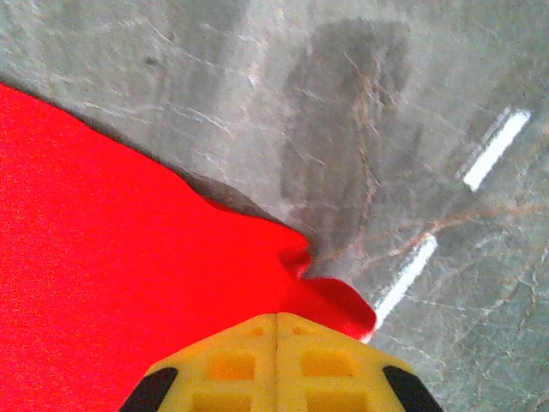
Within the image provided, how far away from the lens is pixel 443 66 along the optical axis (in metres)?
0.10

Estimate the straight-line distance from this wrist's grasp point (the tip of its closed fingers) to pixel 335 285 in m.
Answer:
0.05

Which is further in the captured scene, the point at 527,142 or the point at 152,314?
the point at 152,314

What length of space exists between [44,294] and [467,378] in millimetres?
209

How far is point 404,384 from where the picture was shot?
58mm

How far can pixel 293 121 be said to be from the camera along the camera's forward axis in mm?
121

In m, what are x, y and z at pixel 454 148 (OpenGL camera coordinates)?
(0.060, 0.019, -0.113)

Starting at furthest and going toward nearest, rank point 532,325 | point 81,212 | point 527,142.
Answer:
point 81,212 → point 532,325 → point 527,142

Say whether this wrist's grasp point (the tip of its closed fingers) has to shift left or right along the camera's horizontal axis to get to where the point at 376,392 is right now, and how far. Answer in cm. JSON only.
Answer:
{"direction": "right", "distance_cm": 1.6}

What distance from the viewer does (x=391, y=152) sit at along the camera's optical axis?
118 mm

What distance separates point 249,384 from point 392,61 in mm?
100

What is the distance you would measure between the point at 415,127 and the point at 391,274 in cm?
5.9

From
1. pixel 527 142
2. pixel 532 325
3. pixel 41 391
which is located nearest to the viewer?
pixel 527 142

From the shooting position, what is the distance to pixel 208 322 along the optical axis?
15.8 centimetres

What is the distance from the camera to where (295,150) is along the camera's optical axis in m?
0.12

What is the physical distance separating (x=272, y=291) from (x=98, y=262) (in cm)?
8.6

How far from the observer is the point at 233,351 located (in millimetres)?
71

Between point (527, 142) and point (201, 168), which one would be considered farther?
point (201, 168)

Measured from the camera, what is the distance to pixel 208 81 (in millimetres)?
121

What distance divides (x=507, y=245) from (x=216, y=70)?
4.86 inches

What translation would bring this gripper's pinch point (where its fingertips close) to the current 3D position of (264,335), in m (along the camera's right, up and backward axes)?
(-0.003, 0.005, 0.016)

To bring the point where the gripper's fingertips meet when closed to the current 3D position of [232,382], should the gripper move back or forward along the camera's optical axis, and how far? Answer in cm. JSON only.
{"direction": "back", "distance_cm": 3.4}

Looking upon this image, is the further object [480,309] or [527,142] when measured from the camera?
[480,309]

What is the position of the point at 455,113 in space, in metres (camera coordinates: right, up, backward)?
(0.058, 0.029, -0.109)

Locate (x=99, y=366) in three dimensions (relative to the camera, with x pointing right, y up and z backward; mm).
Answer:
(-98, -90, -182)

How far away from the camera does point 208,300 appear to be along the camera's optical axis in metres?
0.15

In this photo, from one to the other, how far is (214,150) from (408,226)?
0.08 m
